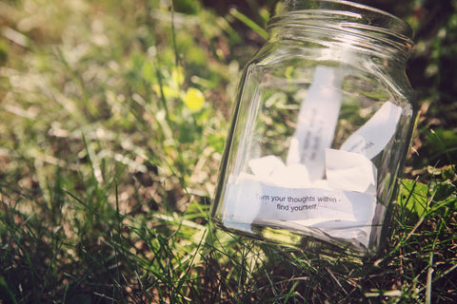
| the white paper slip at (297,203) camera distance (centimeters) | 16.0 |
| the surface at (354,213) camera distance (centimeters) | 15.6 |
| the surface at (255,66) camera distance (centimeters) | 17.7 |
| the surface at (391,239) camera distance (centimeters) | 16.3 |
| the surface at (307,121) camera distance (centimeters) | 20.2 |
| the white paper slip at (297,203) distance from the surface at (391,239) (centimeters) | 4.4 |
